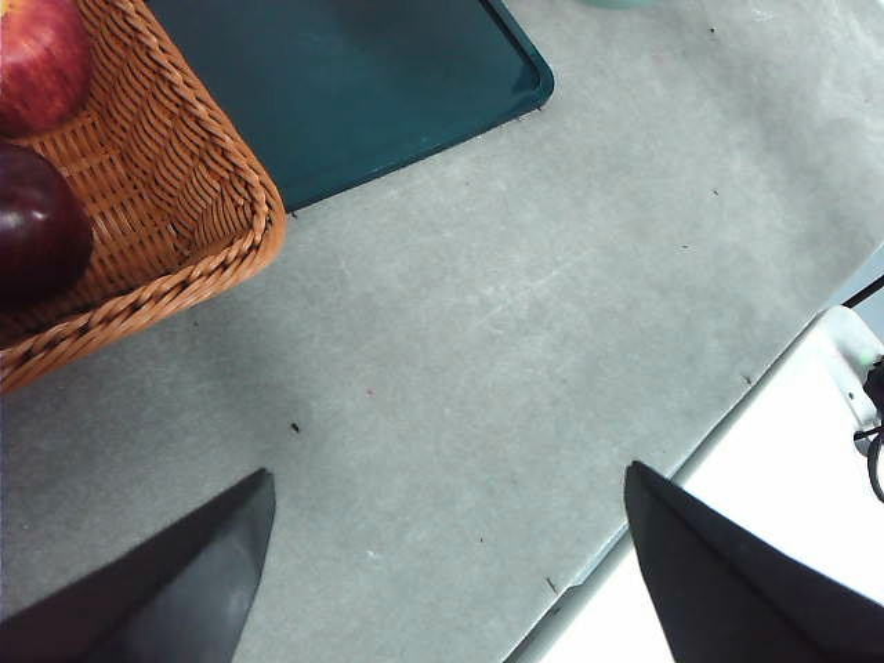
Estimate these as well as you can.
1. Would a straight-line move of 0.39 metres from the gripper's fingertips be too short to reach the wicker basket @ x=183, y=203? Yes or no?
no
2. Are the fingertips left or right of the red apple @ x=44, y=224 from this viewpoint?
right
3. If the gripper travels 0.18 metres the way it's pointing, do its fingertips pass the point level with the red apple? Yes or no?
yes
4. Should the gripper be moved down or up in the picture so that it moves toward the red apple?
up
